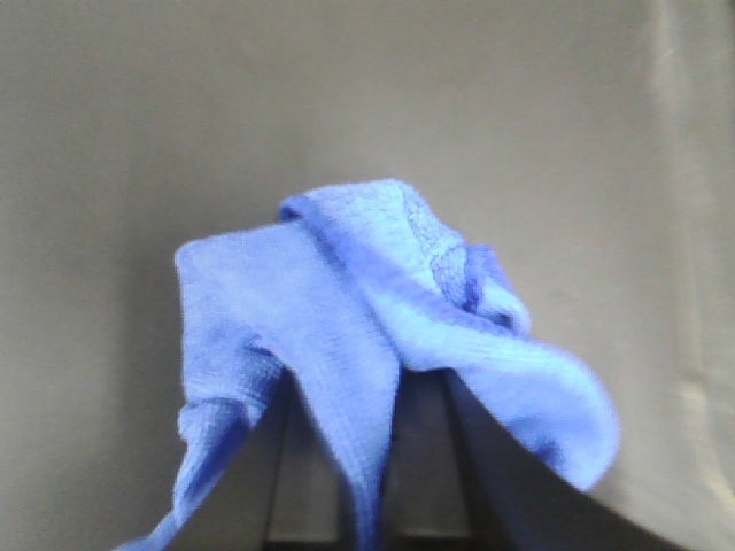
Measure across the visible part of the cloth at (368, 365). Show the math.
Physical span ≈ 8.7 cm
Opposite edges: (183, 365), (585, 365)
Span in pixels = 585 - 183 = 402 px
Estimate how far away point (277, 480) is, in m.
0.079
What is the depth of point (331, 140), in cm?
16.0
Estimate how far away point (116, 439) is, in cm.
14.2
